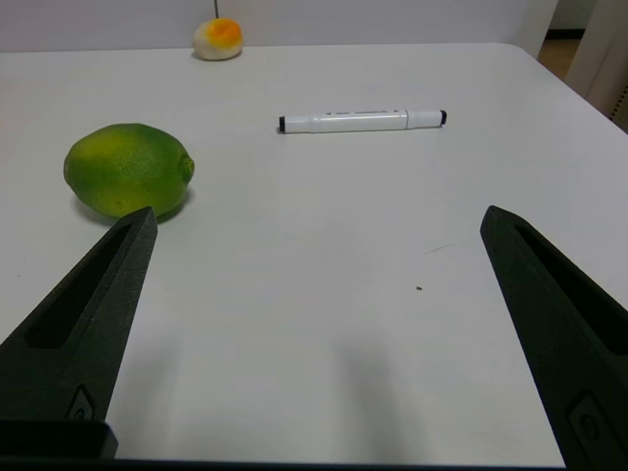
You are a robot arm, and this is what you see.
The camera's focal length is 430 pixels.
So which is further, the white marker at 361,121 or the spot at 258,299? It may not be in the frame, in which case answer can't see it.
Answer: The white marker at 361,121
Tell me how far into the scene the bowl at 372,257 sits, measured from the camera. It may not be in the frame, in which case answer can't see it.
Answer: can't see it
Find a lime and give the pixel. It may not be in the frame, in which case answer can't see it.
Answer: 128,170
